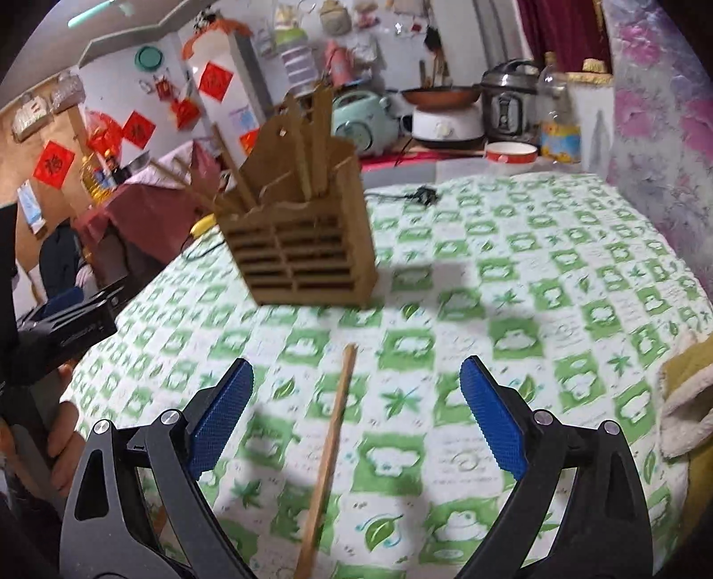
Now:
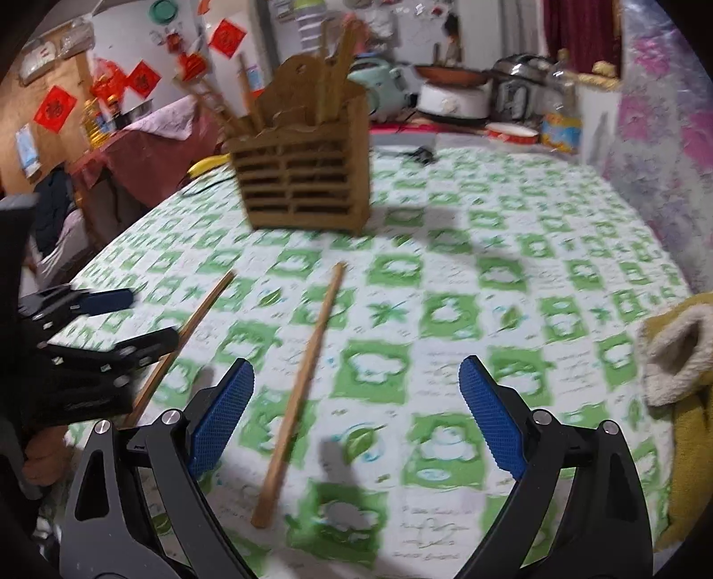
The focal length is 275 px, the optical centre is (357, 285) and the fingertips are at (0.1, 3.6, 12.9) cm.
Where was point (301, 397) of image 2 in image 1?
[323, 491]
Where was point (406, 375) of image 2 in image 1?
[422, 466]
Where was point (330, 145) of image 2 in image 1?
[324, 220]
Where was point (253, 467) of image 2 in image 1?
[286, 553]
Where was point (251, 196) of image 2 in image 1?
[250, 274]
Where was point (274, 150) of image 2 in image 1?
[267, 229]
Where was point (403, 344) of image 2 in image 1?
[418, 435]
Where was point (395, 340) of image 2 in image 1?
[409, 432]
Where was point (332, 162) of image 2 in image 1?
[329, 239]
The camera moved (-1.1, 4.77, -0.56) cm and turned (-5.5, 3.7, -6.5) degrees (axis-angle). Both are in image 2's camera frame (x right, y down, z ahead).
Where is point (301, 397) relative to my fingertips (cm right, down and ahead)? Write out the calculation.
In image 1: (323, 491)
Lens distortion: too large to triangulate
Depth: about 15.3 cm
Right of the camera: about -3.4 cm
Down from the camera: about 6.7 cm
Offset = (right, down, depth) - fingertips = (-3.4, 6.7, 15.3) - (0.1, 3.6, 12.9) = (-3.5, 3.1, 2.4) cm
If I closed now, would that point be between the fingertips? no
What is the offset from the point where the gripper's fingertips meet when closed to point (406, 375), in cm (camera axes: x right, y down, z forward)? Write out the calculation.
In image 1: (422, 466)
Lens distortion: too large to triangulate
Depth: about 15.8 cm
Right of the camera: about 3.0 cm
Down from the camera: about 5.4 cm
Offset = (right, down, depth) - fingertips = (3.0, 5.4, 15.8) - (0.1, 3.6, 12.9) = (2.9, 1.8, 2.9) cm
If I closed now, would that point be between the fingertips? no
